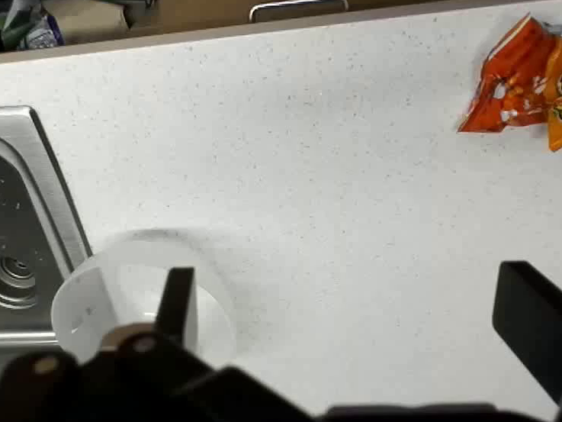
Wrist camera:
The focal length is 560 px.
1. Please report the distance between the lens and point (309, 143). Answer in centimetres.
Roughly 55.0 cm
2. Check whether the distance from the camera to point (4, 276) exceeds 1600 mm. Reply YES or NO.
NO
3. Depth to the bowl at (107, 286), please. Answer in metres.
Roughly 0.663 m
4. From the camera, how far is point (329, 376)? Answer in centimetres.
Roughly 73.6 cm
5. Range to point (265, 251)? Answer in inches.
Roughly 24.6 in
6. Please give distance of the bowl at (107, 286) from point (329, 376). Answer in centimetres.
Roughly 31.0 cm
